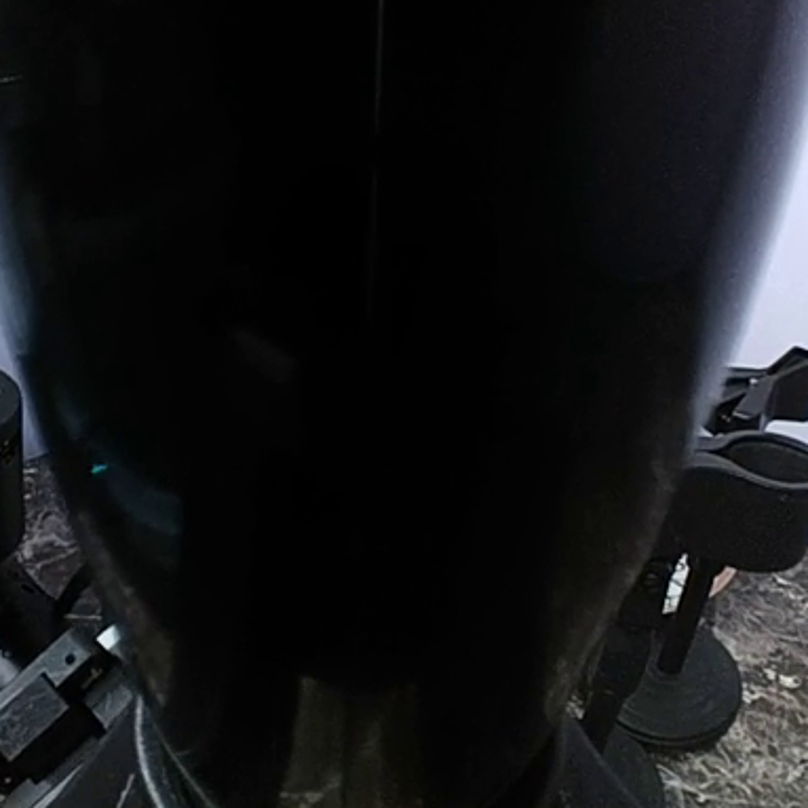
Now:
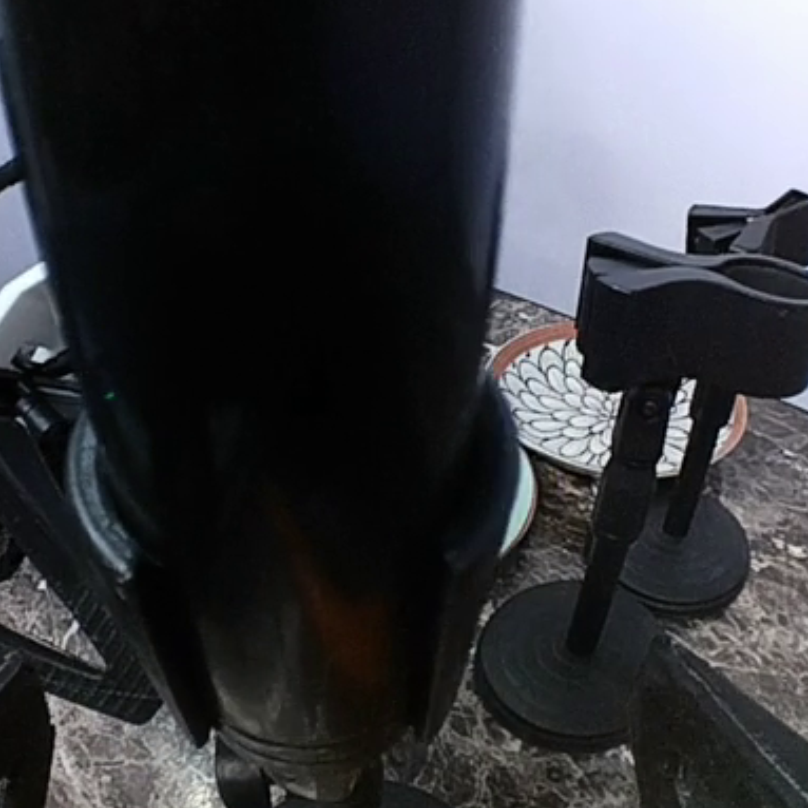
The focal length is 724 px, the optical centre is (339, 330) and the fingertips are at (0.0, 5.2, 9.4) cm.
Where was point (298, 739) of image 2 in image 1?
out of view
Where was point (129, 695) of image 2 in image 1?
out of view
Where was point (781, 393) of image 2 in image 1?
[778, 566]
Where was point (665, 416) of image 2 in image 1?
[666, 583]
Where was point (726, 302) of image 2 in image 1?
[730, 488]
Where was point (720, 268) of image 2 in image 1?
[724, 451]
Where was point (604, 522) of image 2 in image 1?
[601, 679]
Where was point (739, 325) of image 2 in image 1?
[741, 509]
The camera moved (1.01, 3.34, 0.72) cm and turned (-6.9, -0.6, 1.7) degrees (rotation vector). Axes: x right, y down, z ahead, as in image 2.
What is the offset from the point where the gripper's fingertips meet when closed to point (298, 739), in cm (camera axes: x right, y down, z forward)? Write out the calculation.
In image 1: out of view, so can't triangulate
Depth by eye: about 8.2 cm
Right of the camera: about -0.5 cm
Down from the camera: about 5.2 cm
From the fingertips = (right, down, depth) - fingertips = (-0.5, 5.2, 8.2) - (0.0, 5.2, 9.4) = (-0.5, 0.0, -1.2) cm
Between the fingers? yes
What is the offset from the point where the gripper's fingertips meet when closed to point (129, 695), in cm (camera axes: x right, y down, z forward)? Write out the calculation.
In image 1: out of view, so can't triangulate
Depth by eye: about 15.0 cm
Right of the camera: about -4.9 cm
Down from the camera: about 8.5 cm
From the fingertips = (right, down, depth) - fingertips = (-4.9, 8.5, 15.0) - (0.0, 5.2, 9.4) = (-4.9, 3.3, 5.6) cm
Between the fingers? no
